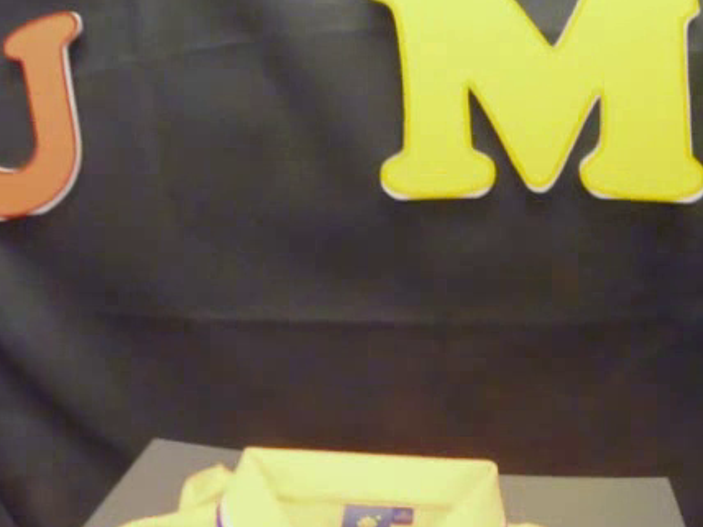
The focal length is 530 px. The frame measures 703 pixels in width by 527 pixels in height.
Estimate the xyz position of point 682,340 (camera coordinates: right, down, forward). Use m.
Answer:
(0.437, 0.096, 0.592)

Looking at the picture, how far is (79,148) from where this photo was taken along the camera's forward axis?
1.944ft

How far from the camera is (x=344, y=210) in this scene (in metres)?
0.583

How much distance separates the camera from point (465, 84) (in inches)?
19.94

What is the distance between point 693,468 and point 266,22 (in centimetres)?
92.3

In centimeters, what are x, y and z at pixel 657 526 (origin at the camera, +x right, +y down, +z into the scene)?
(19.4, 17.4, 24.6)

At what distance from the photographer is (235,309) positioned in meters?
0.638

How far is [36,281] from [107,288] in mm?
126

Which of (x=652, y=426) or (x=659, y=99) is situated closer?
(x=659, y=99)

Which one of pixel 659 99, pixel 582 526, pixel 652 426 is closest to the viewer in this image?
pixel 582 526

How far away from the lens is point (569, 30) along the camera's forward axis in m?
0.464

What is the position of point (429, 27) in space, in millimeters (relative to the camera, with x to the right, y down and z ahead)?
(80, -283, 489)

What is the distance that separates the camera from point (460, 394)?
0.645 m

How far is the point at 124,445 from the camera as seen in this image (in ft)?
2.373

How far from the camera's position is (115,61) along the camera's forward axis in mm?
550

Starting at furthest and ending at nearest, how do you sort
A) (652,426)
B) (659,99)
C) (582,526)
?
(652,426), (659,99), (582,526)

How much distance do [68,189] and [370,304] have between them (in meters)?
0.424

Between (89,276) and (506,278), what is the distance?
20.81 inches

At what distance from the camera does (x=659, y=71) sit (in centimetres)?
46.3

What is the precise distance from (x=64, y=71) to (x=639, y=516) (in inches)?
30.41

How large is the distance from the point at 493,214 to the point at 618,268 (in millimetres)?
171
